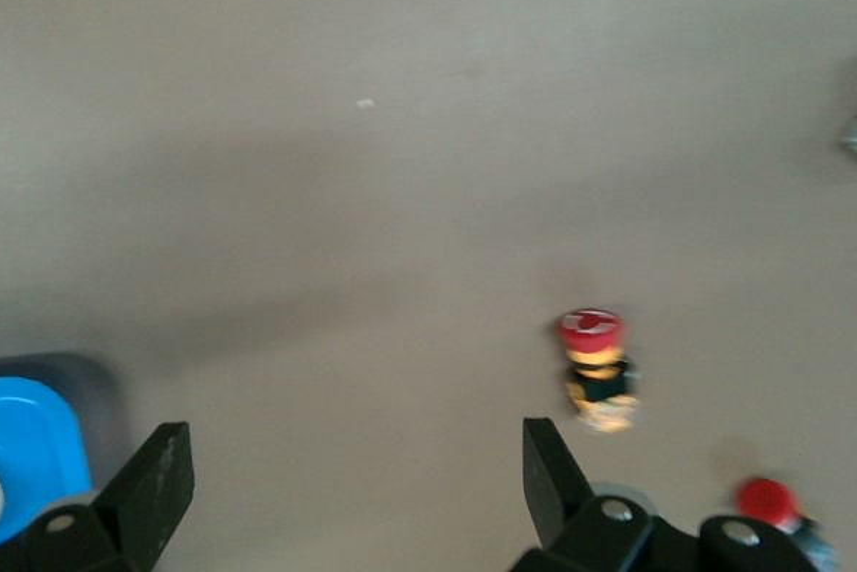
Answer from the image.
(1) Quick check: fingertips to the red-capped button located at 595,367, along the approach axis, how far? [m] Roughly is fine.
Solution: 0.20
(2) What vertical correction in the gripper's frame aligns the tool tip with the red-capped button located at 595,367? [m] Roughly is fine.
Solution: 0.06 down
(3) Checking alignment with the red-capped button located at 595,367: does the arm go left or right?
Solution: right
